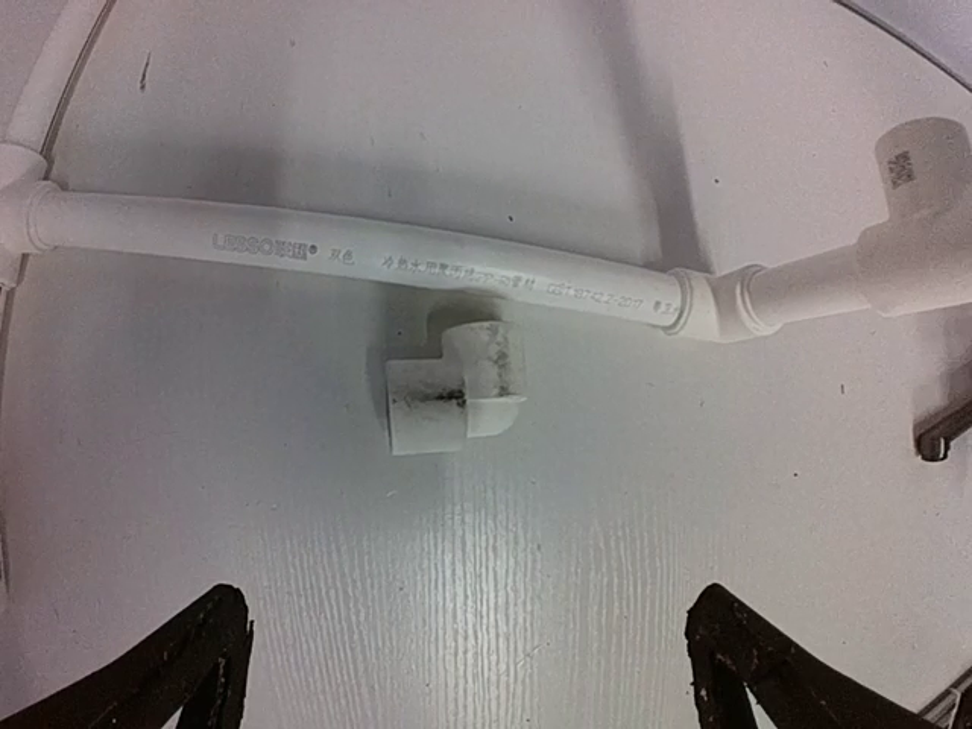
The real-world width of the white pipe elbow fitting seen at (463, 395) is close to 0.05 metres.
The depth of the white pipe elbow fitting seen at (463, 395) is 0.19 metres.
